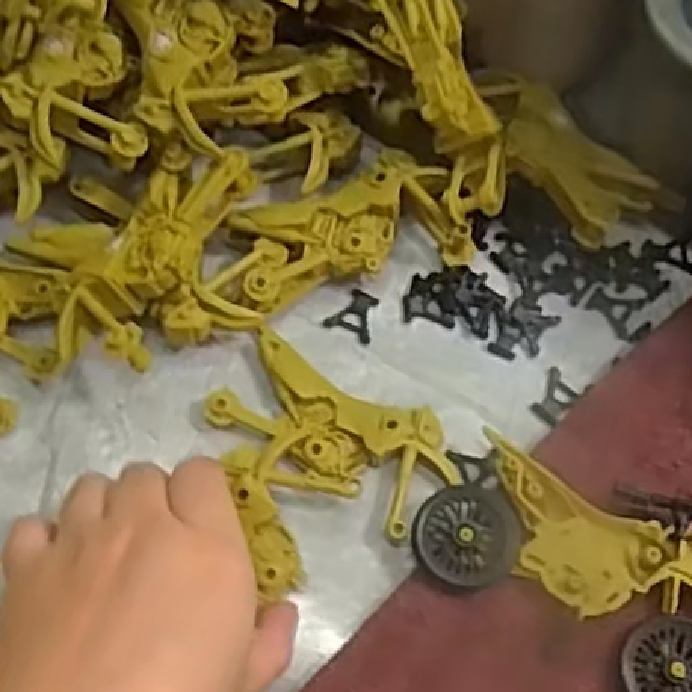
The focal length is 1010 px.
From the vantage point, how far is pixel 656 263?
16.77 inches

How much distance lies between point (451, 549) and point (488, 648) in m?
0.04

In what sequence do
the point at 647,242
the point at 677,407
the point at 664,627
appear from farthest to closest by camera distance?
the point at 647,242 > the point at 677,407 > the point at 664,627

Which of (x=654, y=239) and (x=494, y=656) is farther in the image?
(x=654, y=239)

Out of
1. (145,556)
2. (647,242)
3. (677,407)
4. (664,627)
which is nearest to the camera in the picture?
(145,556)

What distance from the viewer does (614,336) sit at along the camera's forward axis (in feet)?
1.35

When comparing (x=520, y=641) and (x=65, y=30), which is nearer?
(x=520, y=641)

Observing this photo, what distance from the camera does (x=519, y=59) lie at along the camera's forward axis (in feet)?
1.49

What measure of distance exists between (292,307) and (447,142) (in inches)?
3.60

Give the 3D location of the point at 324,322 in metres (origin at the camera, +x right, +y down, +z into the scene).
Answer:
(-0.009, -0.010, 0.414)

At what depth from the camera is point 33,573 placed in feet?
0.99

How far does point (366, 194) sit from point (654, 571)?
7.35 inches

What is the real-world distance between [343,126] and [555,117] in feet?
0.29

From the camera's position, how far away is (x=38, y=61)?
0.39m

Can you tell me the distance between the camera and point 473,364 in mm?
406

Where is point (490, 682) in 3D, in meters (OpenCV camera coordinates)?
(0.050, 0.117, 0.344)

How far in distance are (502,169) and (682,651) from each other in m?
0.20

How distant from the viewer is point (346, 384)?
1.325 feet

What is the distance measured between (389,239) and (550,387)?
89 mm

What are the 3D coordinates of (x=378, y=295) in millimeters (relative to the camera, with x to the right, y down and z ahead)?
(14, -21, 420)

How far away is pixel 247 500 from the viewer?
362 mm

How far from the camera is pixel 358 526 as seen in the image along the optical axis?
376mm

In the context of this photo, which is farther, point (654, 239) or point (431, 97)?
point (654, 239)
